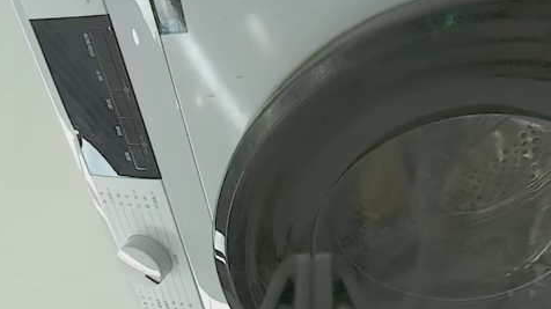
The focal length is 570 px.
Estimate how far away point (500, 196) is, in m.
0.558
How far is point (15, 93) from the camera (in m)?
1.163
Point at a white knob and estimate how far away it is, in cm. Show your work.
Pixel: (144, 256)
Edges: (125, 240), (171, 272)
Span in the image = √((171 - 125)² + (272 - 240)²) = 56 px
Real span ≈ 5.6 cm
Depth = focal length × real span / span in the image = 570 × 5.6 / 56 = 57.0 cm
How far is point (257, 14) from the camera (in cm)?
43.4
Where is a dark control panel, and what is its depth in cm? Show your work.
Pixel: (95, 96)
Edges: (68, 16), (122, 176)
Span in the image = √((122 - 68)² + (176 - 16)²) = 169 px
Real span ≈ 14.8 cm
Depth = focal length × real span / span in the image = 570 × 14.8 / 169 = 49.9 cm
